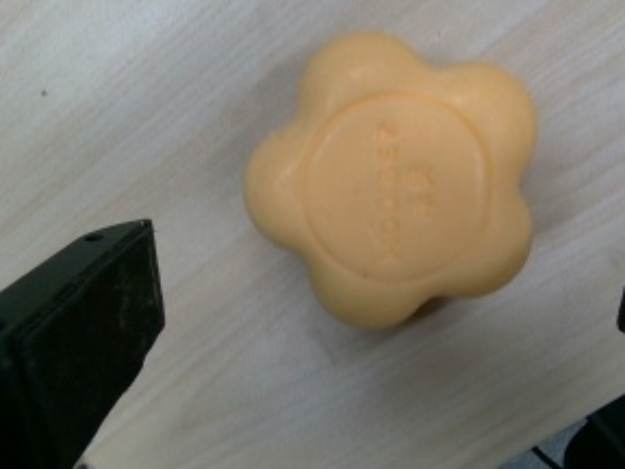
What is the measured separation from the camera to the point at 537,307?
129 millimetres

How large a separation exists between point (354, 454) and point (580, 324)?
80 millimetres

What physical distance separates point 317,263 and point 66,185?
0.276ft

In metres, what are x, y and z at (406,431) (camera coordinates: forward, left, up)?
(0.144, -0.029, -0.061)

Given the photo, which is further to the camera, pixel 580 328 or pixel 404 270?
pixel 580 328

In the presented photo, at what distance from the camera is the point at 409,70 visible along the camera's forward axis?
92 mm

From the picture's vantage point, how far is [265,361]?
0.145m

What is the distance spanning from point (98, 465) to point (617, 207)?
179 millimetres

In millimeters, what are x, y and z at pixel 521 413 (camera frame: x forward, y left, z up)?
(137, -64, -55)

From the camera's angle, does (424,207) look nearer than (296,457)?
Yes

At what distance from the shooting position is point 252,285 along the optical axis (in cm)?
14.0

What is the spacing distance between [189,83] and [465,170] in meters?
0.079

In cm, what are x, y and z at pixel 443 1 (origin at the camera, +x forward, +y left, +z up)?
(11.6, -3.3, 5.9)

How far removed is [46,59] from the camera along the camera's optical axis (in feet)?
0.439

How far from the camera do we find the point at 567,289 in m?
0.127

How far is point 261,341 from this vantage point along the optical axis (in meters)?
0.144

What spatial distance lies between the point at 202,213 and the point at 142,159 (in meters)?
0.022

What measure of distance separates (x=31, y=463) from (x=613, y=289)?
0.448ft

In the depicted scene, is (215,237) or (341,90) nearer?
(341,90)

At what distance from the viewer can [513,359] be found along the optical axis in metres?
0.134

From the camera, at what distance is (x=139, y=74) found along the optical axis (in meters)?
0.131

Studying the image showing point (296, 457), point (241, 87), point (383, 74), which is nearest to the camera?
point (383, 74)

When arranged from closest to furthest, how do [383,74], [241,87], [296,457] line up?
[383,74] → [241,87] → [296,457]
